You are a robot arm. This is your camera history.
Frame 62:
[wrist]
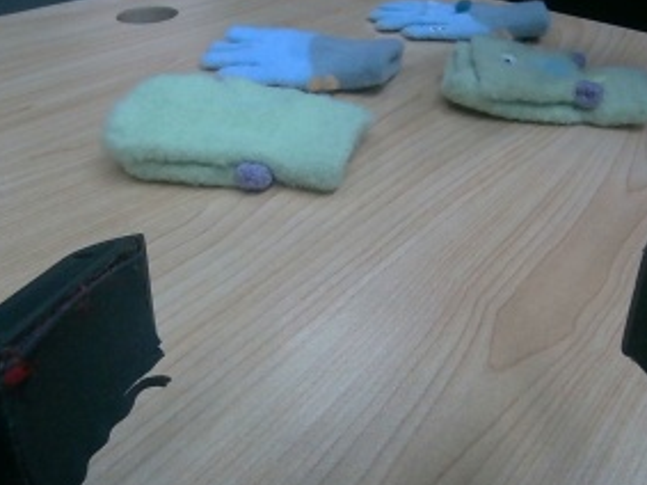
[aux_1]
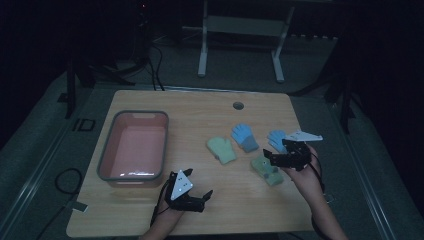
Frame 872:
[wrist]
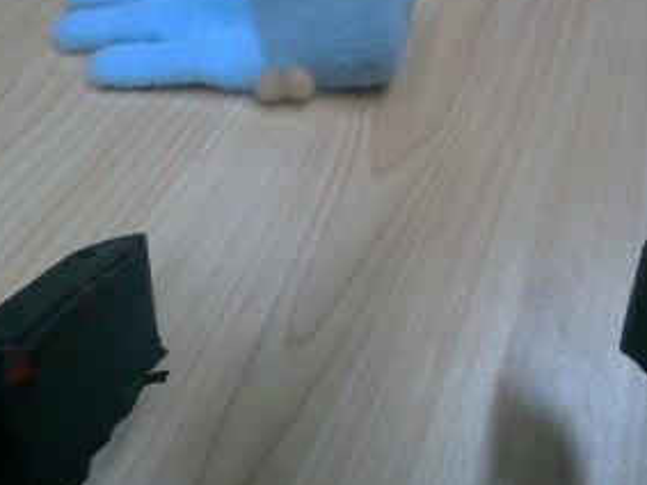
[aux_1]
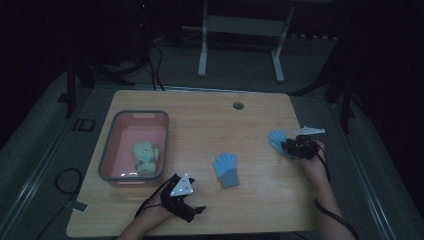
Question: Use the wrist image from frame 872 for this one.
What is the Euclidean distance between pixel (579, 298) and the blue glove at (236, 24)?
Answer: Approx. 13.9 cm

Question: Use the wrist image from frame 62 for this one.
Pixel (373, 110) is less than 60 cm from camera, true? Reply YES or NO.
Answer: YES

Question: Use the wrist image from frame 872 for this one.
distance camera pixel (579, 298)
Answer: Approx. 12.3 cm

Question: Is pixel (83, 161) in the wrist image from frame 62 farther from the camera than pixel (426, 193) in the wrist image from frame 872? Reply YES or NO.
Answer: YES

